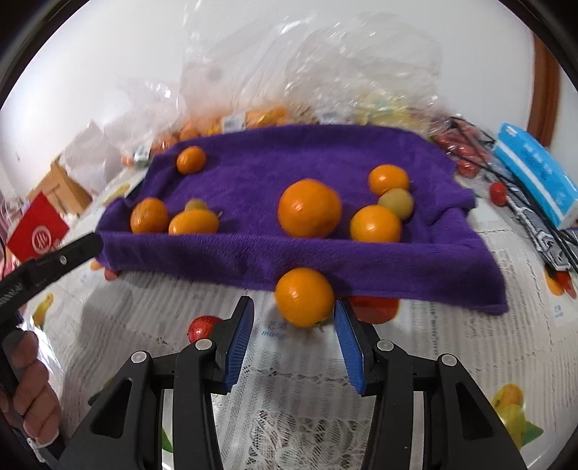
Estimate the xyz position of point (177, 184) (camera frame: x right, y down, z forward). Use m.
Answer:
(-0.151, -0.081, 0.257)

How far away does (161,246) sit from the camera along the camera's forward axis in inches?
5.61

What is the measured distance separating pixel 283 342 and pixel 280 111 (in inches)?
12.99

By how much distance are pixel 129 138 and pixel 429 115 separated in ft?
1.617

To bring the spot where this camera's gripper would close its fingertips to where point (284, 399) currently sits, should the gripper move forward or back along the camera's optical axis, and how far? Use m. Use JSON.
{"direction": "back", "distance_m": 0.031}

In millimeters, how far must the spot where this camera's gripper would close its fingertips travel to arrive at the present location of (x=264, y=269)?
29

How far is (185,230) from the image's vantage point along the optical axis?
154 millimetres

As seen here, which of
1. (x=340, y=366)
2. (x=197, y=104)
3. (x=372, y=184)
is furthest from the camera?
(x=197, y=104)

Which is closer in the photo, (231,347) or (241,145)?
(231,347)

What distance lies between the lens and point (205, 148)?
0.284m

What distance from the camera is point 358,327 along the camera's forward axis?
8.7cm

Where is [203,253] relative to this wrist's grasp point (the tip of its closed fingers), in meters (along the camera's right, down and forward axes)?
(-0.058, -0.032, 0.006)

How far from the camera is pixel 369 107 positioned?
0.228 m

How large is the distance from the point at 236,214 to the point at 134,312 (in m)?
0.127

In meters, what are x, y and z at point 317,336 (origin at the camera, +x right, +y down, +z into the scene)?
(0.014, 0.052, 0.122)

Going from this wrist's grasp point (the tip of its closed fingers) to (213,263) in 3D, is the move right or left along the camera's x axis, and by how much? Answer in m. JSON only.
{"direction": "left", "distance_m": 0.053}

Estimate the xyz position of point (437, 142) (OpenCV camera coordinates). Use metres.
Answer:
(0.183, -0.132, 0.218)

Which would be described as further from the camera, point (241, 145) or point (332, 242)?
point (241, 145)

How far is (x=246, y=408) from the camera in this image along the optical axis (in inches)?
3.74

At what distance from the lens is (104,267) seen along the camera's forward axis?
18.1 cm

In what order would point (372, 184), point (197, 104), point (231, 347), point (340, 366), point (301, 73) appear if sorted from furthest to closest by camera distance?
point (197, 104), point (301, 73), point (372, 184), point (340, 366), point (231, 347)

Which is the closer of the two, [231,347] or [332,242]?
[231,347]

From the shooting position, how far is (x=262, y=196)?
0.210 m

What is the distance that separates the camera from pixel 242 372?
4.34 inches

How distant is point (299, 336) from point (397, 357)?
0.066m

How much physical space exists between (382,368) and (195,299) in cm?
13.0

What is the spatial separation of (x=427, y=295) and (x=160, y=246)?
184 millimetres
